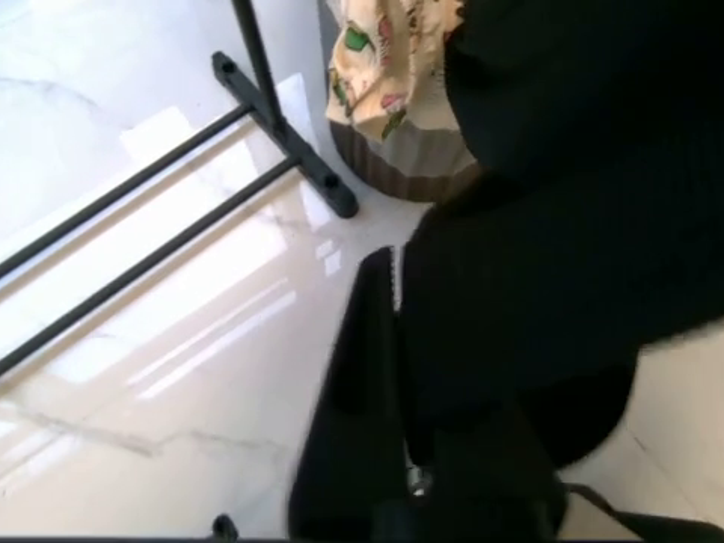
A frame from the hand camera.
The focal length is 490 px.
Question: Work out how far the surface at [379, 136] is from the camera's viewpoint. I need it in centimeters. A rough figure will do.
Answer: 46

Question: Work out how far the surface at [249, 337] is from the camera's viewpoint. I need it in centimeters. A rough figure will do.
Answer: 73

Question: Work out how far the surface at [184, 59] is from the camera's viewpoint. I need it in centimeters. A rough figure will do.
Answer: 92

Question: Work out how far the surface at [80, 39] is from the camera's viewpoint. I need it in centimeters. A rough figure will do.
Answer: 93

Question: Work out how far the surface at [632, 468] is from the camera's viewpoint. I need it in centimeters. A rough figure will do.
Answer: 69

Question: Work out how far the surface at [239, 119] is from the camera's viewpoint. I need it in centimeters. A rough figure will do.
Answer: 86

